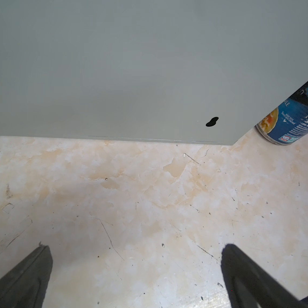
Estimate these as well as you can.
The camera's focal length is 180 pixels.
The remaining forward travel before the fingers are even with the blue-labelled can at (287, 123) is 230 millimeters.
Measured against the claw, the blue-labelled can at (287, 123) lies right.
